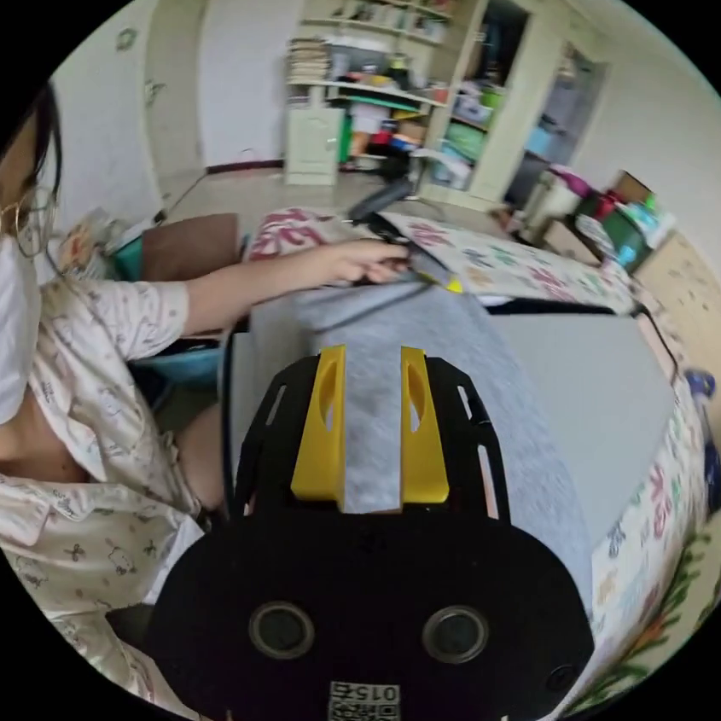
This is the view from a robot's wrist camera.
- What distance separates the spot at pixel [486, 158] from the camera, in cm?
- I'd say 232.6 cm.
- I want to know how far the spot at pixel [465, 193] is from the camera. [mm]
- It's 2858 mm away.
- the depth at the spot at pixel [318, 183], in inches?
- I'd say 108.9 in.
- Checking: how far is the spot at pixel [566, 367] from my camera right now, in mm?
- 534 mm.
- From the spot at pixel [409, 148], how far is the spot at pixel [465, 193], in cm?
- It's about 111.2 cm.
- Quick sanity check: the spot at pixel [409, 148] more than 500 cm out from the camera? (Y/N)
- N
